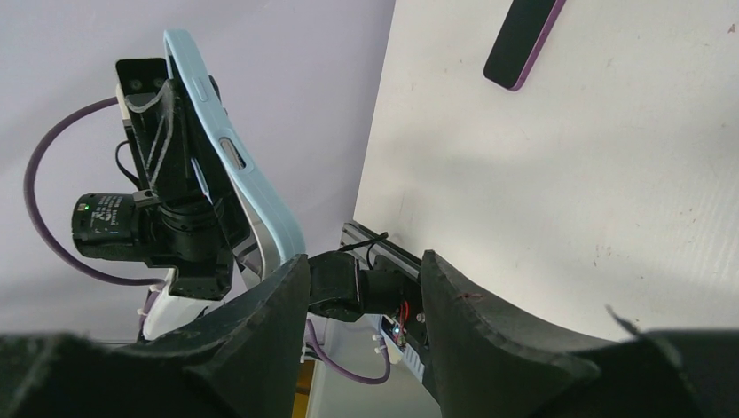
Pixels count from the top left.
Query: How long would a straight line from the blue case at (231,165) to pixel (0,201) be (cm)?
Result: 72.4 centimetres
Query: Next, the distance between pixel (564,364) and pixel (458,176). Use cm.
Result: 44.7 centimetres
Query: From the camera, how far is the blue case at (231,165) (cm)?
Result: 16.3 centimetres
